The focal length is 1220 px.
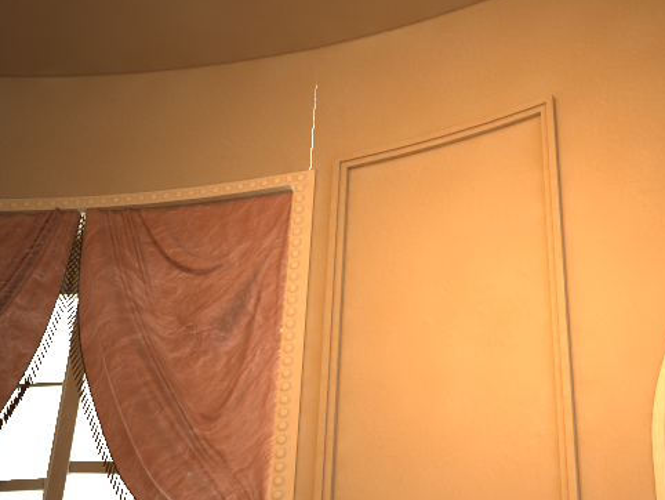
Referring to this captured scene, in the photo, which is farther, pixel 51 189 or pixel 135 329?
pixel 51 189

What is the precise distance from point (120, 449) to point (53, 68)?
4.57 feet

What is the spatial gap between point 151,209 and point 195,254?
0.86ft

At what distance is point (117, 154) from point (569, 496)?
1.92m

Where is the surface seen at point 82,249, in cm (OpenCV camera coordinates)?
(-73, 0, 382)

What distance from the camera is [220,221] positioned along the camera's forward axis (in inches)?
148

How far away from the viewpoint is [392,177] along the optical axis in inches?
141

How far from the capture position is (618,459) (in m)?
2.73

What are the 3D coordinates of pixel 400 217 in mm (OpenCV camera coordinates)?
(193, -92, 3485)

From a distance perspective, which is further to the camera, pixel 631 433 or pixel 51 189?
pixel 51 189

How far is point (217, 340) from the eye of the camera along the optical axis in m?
3.48

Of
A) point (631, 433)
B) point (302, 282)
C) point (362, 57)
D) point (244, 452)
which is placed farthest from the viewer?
point (362, 57)

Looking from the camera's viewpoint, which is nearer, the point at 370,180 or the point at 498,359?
the point at 498,359

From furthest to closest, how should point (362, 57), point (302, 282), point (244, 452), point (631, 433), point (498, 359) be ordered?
point (362, 57) > point (302, 282) > point (244, 452) > point (498, 359) > point (631, 433)

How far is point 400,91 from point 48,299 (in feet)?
3.92

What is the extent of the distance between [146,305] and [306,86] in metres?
0.86

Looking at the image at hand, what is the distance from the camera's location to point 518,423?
294cm

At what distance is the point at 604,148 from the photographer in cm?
321

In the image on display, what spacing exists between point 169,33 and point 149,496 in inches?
58.7

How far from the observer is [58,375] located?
3806 mm

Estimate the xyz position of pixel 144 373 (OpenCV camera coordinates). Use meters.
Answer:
(-0.51, 0.34, 3.49)

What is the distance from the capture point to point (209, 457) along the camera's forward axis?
3.31 m

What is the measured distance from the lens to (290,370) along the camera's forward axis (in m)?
3.36
